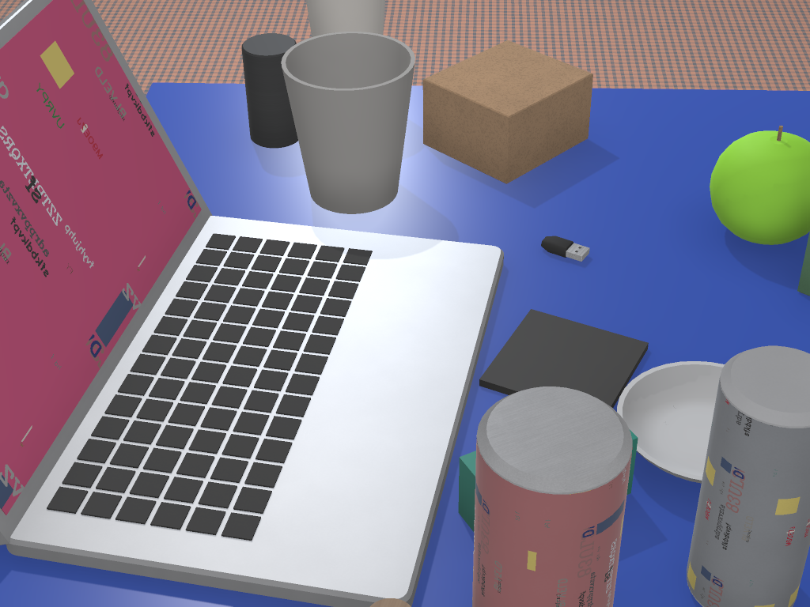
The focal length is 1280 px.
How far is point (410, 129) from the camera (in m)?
1.008
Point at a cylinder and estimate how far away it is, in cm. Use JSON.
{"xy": [268, 91], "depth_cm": 95.6}
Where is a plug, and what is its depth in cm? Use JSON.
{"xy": [565, 248], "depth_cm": 85.5}
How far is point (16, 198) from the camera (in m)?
0.703
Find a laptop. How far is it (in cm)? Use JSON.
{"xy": [209, 353], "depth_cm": 76.2}
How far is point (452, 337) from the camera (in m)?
0.773
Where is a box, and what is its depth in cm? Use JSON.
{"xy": [506, 110], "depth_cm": 91.2}
